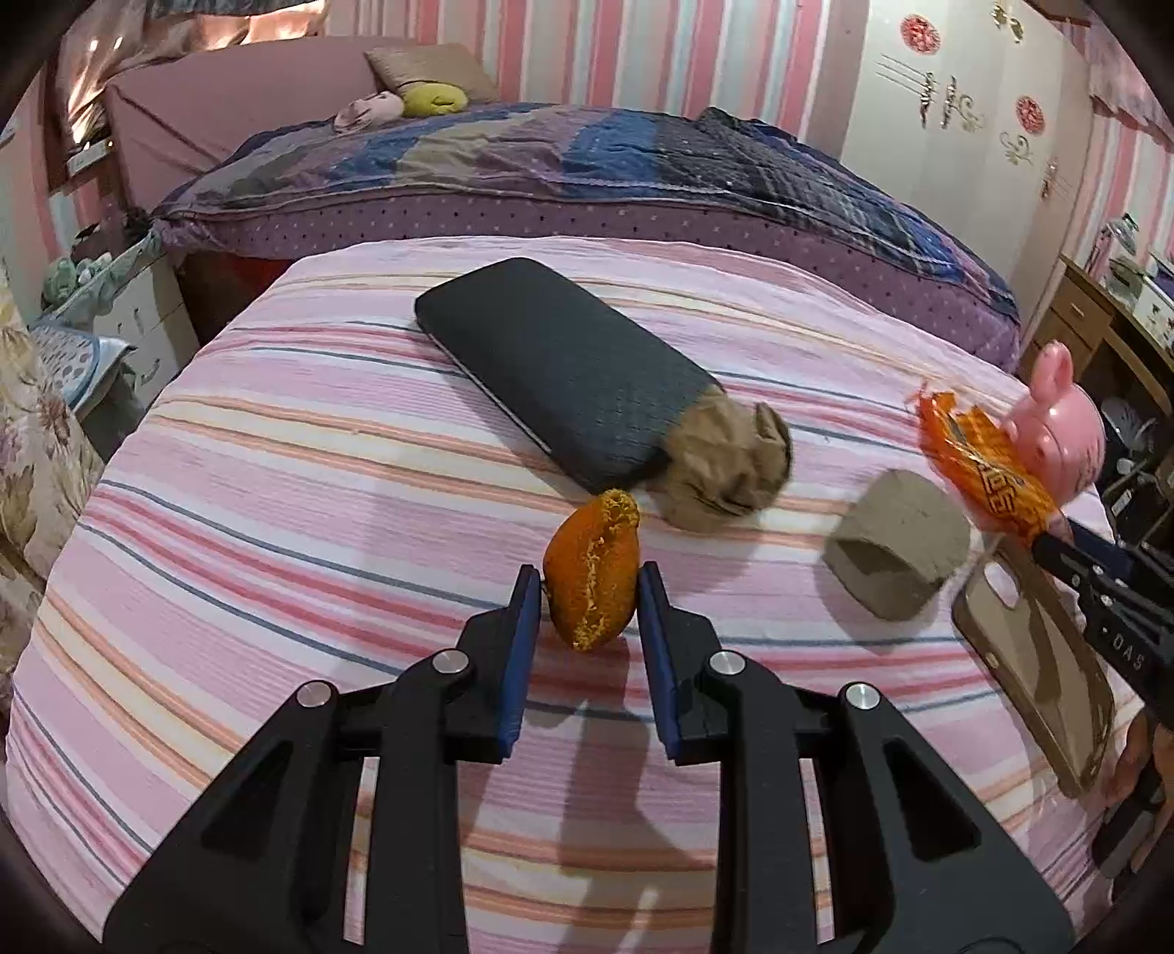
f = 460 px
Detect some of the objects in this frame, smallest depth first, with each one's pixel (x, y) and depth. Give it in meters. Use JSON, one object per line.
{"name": "crumpled brown paper", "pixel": [730, 459], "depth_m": 0.132}
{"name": "black rectangular case", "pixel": [599, 392], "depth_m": 0.182}
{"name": "bed", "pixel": [484, 198], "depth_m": 0.634}
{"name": "yellow green pillow", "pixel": [424, 99], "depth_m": 1.172}

